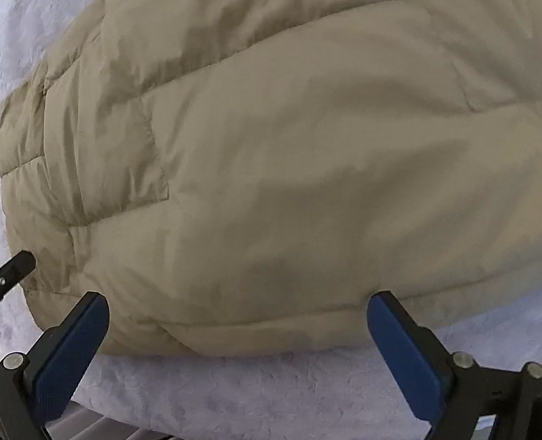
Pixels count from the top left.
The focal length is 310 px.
closer one? pixel [393, 263] / pixel [455, 363]
Tell me briefly.
Answer: pixel [455, 363]
Using depth, how far is pixel [486, 192] from pixel [393, 263]? Tell me briefly.
Answer: It's about 5.0 centimeters.
At what distance from the camera does pixel [349, 304] appear? Tell me briefly.
Answer: That's 13.3 centimeters.
depth of pixel [486, 192]
Tell me briefly.
Answer: Pixel [486, 192] sits about 10.3 centimeters away.
For the log: distance between pixel [336, 45] and pixel [455, 363]? Tell me briefly.
Answer: I get 12.6 centimeters.
does pixel [331, 285] exceed 30 centimeters in distance from the camera
Reply YES or NO.
Answer: NO
How far apart are pixel [349, 304] and pixel [328, 155] in real space, point to point? Tell me briefly.
Answer: That's roughly 6.7 centimeters.
Give the depth of pixel [328, 155] relative to the camera. Tell me briefly.
Answer: Around 12.1 centimeters.
